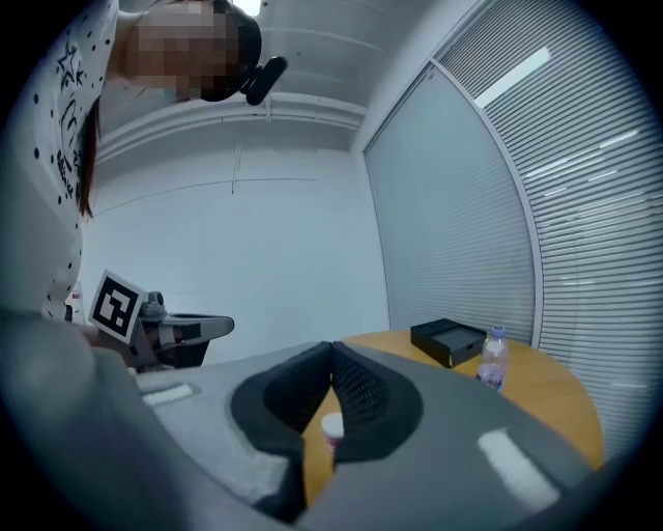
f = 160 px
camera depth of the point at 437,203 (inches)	32.1
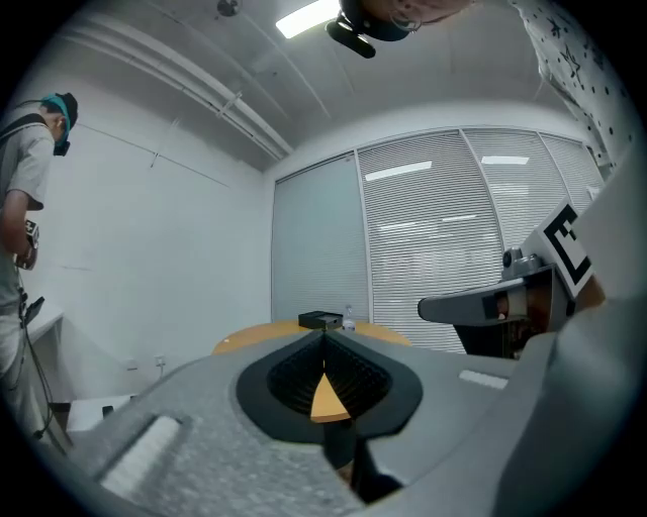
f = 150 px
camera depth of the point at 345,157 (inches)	59.4
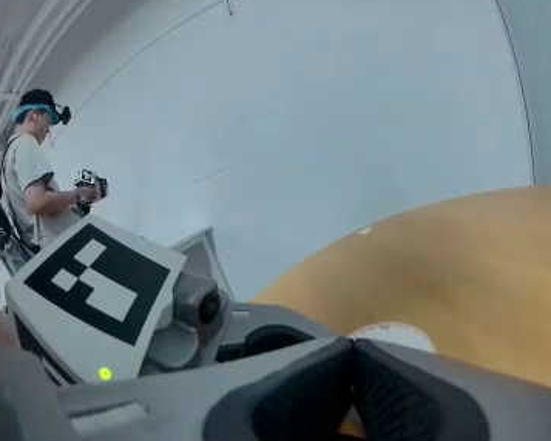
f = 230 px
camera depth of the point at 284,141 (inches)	52.5
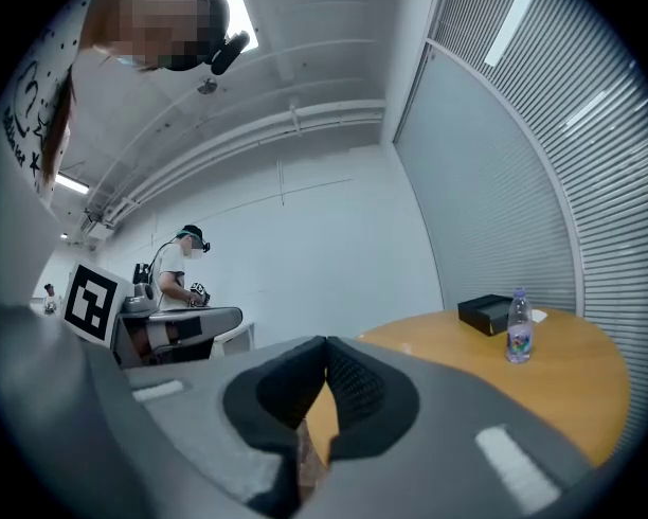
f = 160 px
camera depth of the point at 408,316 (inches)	57.9
